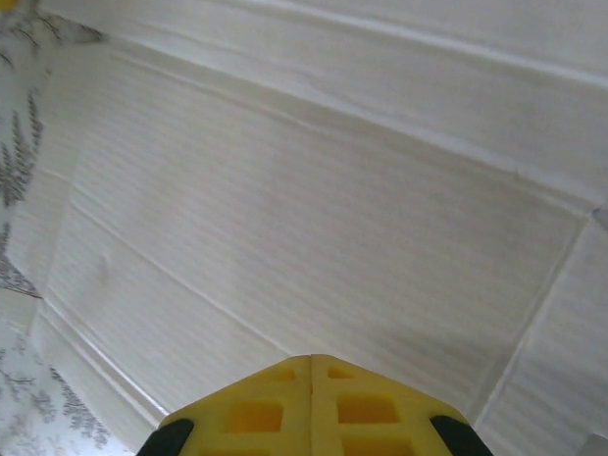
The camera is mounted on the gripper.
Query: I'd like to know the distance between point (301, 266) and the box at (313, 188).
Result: It's about 2.6 cm.
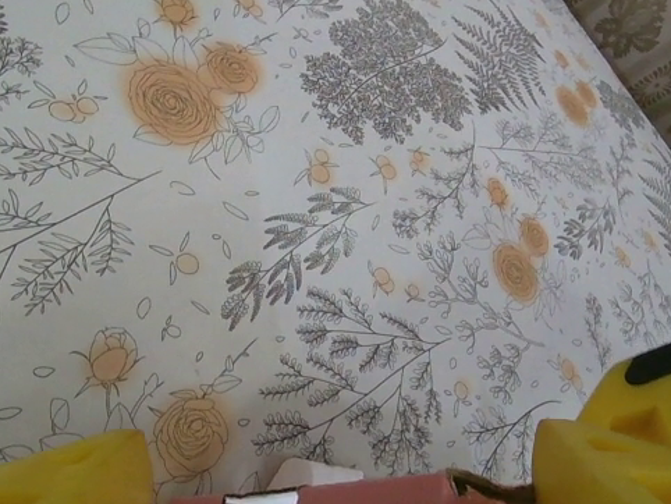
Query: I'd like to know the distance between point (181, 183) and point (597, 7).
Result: It's about 56.1 cm.
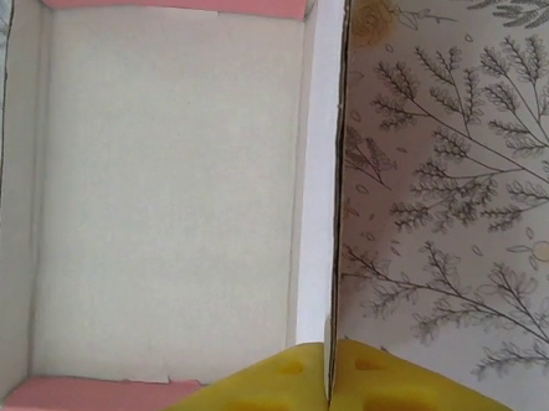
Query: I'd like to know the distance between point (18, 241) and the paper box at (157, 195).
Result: It's about 7.0 cm.
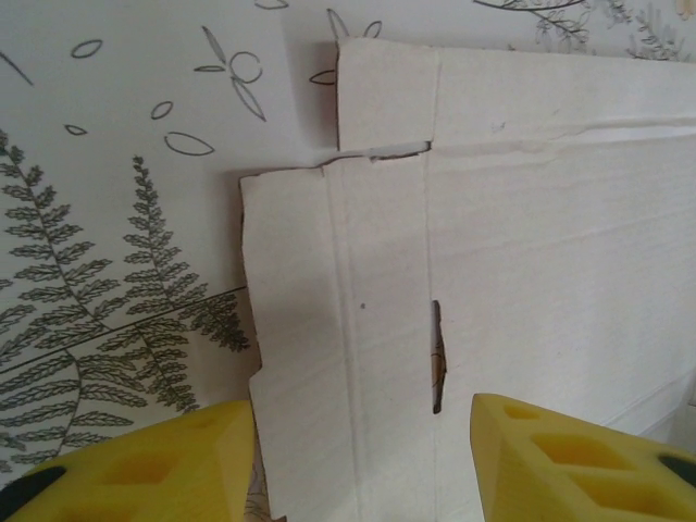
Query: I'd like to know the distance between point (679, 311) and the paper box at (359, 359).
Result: It's about 19.7 cm.
